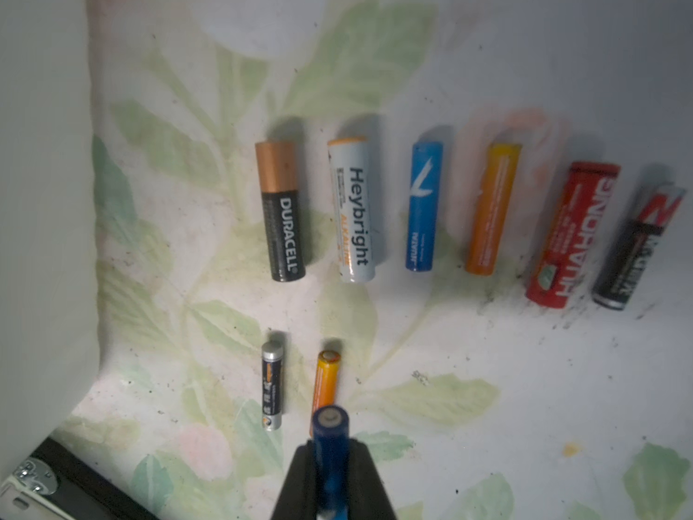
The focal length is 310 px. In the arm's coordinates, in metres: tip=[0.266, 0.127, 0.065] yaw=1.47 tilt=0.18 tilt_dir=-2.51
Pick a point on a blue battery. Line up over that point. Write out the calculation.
Blue battery: at (329, 471)
Spot straight below the gripper: (335, 364)
Gap right in the picture ≈ 0.003 m
Gap up in the picture ≈ 0.004 m
Picture right, in the arm's axes = (cos(yaw), sin(yaw)) = (cos(1.47), sin(1.47)) = (0.101, 0.995)
Picture up, in the arm's axes = (-sin(yaw), cos(yaw)) = (-0.995, 0.101)
Move = gap right × picture right + gap up × picture up = 0.003 × (0.101, 0.995) + 0.004 × (-0.995, 0.101) = (-0.004, 0.003) m
Target = tip + move = (0.266, 0.127) + (-0.004, 0.003) = (0.262, 0.130) m
Length of the move = √((-0.004)² + 0.003²) = 0.005 m
Lined up to begin with (within 0.02 m)? 0.005 < 0.02, so yes
